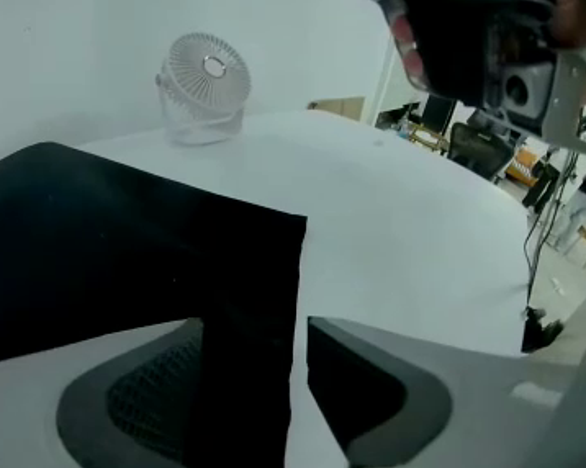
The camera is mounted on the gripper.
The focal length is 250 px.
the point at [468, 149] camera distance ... 164 centimetres
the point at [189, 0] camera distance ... 36 centimetres
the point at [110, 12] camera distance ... 26 centimetres
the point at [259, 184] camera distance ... 31 centimetres
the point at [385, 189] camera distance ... 36 centimetres
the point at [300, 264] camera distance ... 22 centimetres
